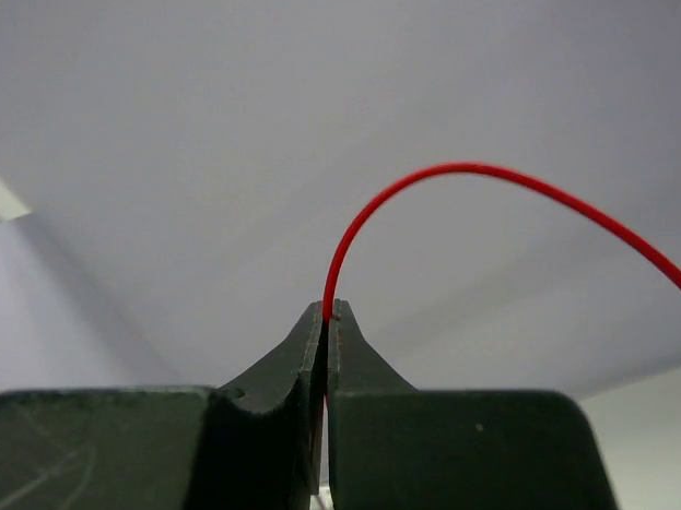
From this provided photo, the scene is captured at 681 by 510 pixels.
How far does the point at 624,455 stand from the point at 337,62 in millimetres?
732

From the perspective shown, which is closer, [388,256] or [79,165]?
[388,256]

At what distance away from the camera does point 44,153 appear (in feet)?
3.024

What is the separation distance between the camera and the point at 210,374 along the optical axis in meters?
1.041

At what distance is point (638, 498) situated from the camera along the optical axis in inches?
22.11

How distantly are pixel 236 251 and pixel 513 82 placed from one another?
0.579m

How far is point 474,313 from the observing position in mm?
771

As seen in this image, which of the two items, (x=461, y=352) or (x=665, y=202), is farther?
(x=461, y=352)

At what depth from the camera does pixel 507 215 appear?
68.6 centimetres

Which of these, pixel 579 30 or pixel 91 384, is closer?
pixel 579 30

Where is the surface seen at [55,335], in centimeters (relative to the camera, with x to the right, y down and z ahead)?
(-61.5, 17.4, 92.7)

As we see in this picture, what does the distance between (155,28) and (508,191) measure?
652mm

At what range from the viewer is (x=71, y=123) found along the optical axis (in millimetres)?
872

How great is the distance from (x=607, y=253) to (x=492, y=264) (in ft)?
0.566

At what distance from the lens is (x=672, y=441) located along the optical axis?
59.6cm

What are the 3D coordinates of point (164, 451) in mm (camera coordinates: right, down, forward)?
(-13, 14, 31)

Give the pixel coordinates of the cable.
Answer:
(453, 169)

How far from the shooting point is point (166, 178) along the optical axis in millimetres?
855
